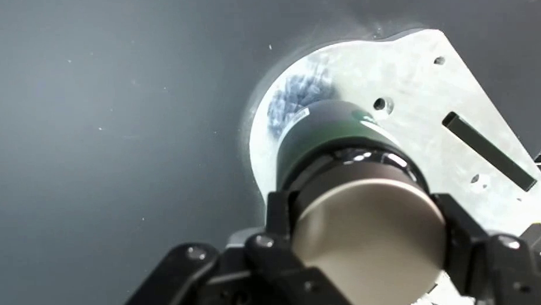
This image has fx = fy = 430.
Query: Order the metal plate at [421, 85] and the bottle at [361, 198] by distance to the camera: which is closest?
Result: bottle
Query: Check which of the spot at pixel [242, 148] and the spot at pixel [278, 247] is farther from the camera.
Result: spot at pixel [242, 148]
Query: how far is it the bottle at [361, 198] to the black worktop at [81, 132]
Measure in cm.
Result: 23.6
Query: how far away is the black worktop at [81, 132] from the camera in this shot
Measure in cm.
Result: 30.7
Query: Depth to the spot at pixel [66, 228], please. Measure in cm.
Result: 33.1
Query: How far is the spot at pixel [66, 228] away from the metal plate at [421, 85] (cm)?
Result: 27.9
Query: Give me the range from the camera to the spot at pixel [417, 241]. Measure in cm.
Result: 14.2
